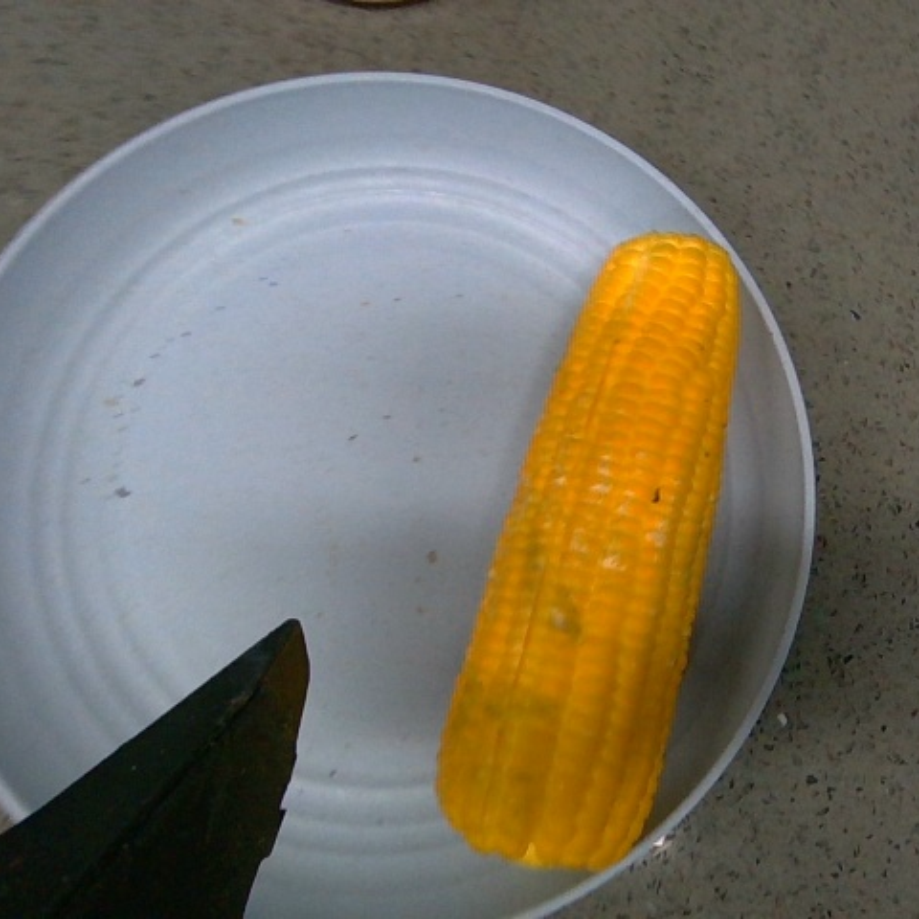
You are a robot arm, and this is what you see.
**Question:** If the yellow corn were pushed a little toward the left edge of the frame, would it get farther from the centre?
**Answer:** no

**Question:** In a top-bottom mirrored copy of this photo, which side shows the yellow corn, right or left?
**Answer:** right

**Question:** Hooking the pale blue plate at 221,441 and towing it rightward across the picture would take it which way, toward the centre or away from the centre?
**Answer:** toward the centre

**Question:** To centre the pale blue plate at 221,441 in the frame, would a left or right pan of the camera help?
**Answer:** left

